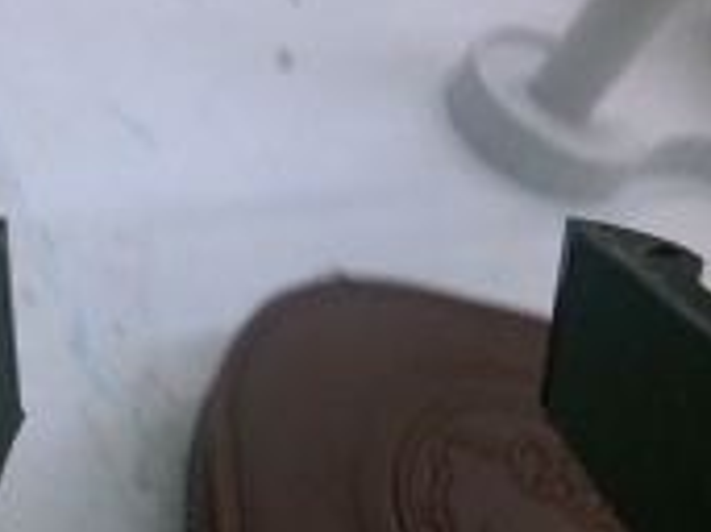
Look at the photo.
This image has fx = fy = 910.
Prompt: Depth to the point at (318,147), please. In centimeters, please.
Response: 23.4 cm

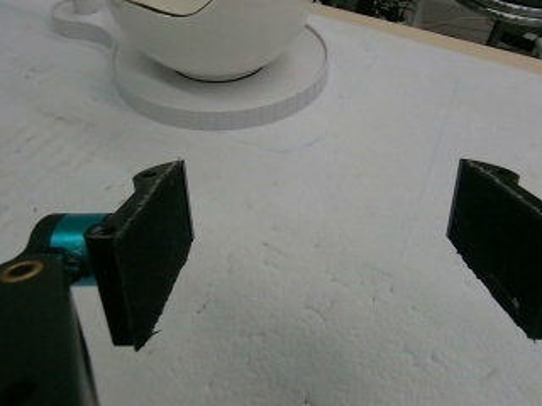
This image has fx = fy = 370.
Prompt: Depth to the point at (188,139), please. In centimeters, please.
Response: 24.0 cm

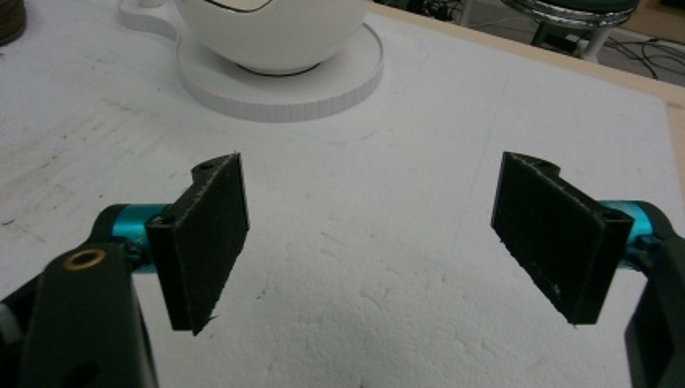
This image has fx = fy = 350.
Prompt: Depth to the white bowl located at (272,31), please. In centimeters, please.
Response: 20.6 cm

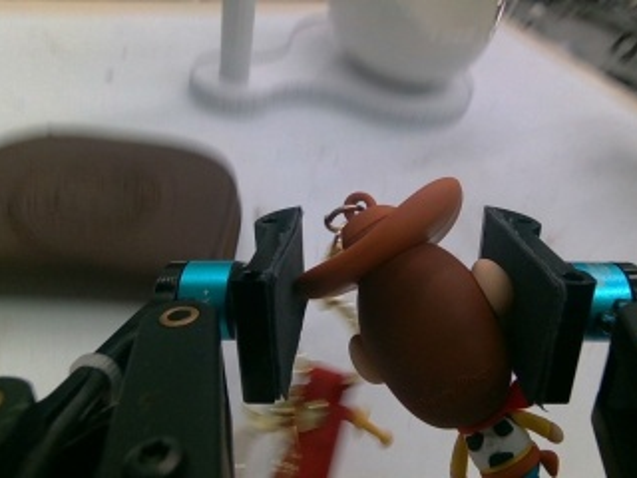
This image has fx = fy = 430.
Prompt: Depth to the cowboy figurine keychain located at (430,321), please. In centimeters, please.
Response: 8.6 cm

